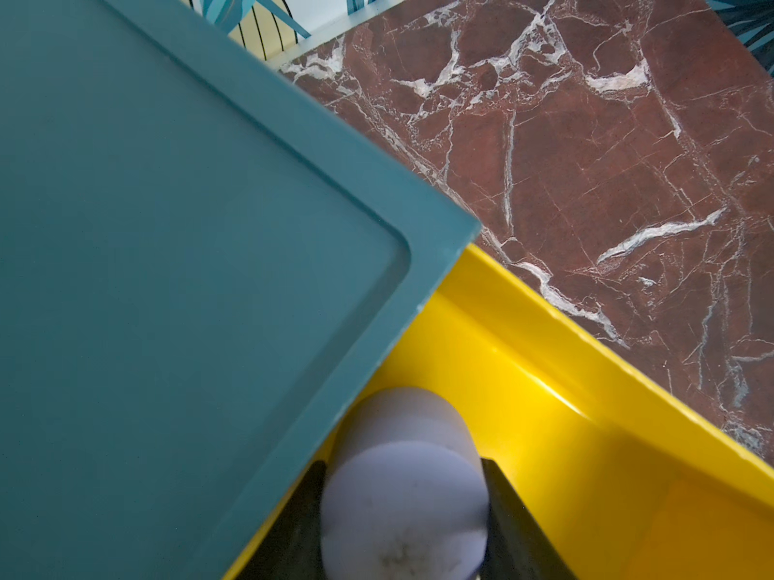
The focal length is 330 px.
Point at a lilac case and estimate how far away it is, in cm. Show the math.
Pixel: (402, 522)
Opposite edges: (325, 483), (485, 483)
Apparent size = 485 - 325 = 160 px
Physical size: about 3.7 cm
Distance = focal length * physical size / apparent size = 330 * 3.7 / 160 = 7.6 cm
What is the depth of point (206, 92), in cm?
7.9
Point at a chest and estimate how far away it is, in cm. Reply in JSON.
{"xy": [139, 250], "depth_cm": 7.3}
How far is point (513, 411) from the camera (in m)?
0.129
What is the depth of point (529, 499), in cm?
12.5
